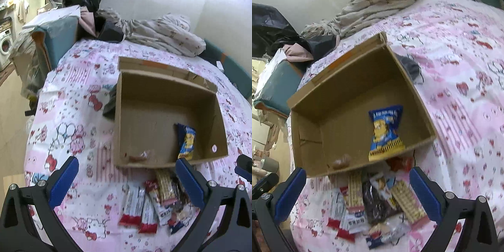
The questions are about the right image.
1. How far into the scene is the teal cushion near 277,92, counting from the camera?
53.2 centimeters or so.
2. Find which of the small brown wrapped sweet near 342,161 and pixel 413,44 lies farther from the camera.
Pixel 413,44 is further.
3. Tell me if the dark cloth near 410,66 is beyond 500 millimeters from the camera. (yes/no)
No.
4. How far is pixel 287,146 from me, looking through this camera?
142.4 centimeters, roughly.
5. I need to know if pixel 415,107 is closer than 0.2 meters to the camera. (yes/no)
No.
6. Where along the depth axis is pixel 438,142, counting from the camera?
Roughly 23.4 centimeters.
